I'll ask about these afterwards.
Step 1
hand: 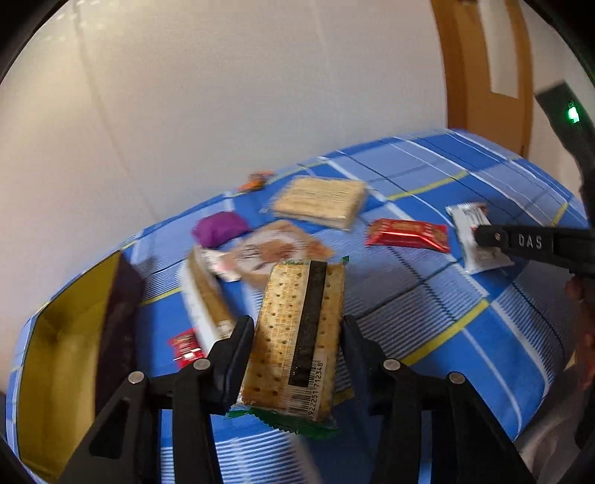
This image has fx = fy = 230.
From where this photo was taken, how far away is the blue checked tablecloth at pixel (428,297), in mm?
149
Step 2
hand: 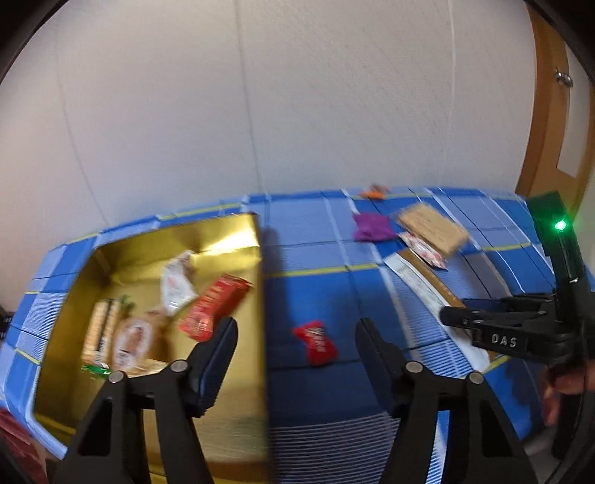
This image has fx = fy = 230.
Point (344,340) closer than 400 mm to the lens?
Yes.
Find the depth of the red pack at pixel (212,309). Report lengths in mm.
199
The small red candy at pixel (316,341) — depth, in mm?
187
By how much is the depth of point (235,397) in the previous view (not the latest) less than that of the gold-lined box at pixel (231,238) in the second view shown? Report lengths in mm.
210
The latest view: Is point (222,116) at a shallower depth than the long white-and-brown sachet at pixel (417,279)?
No.
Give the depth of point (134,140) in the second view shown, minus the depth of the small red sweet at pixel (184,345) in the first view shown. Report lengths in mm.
149
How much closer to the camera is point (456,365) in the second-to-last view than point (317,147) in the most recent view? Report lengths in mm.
264
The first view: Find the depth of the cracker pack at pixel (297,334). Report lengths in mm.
109
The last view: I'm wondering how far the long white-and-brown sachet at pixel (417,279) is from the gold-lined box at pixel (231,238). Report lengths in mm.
231
